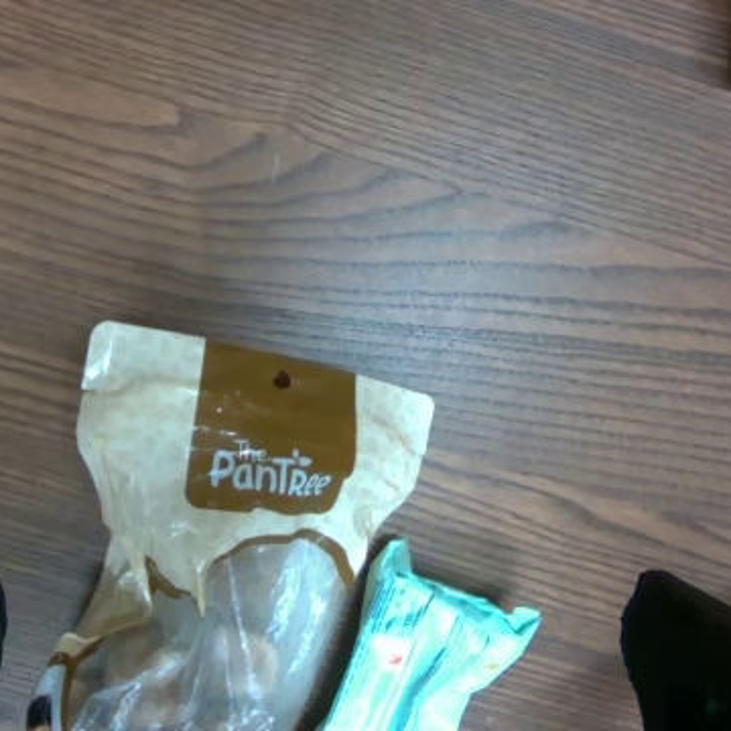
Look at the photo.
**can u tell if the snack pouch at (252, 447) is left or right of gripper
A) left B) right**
A

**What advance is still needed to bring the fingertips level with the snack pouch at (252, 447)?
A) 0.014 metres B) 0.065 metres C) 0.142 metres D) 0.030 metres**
C

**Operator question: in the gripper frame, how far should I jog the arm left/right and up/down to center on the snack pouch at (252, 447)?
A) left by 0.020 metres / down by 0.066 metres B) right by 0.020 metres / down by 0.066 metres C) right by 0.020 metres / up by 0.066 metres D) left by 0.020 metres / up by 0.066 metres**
A

